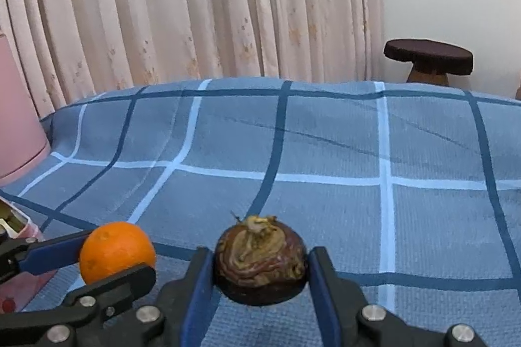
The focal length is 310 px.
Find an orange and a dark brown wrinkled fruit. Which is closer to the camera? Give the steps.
Orange: pixel (113, 248), depth ≈ 14.8 cm
Dark brown wrinkled fruit: pixel (260, 257), depth ≈ 11.1 cm
Depths: 11.1 < 14.8
Answer: dark brown wrinkled fruit
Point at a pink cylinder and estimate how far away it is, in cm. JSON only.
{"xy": [5, 136], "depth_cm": 33.8}
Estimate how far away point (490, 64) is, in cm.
165.7
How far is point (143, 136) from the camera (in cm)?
35.9
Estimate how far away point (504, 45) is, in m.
1.505
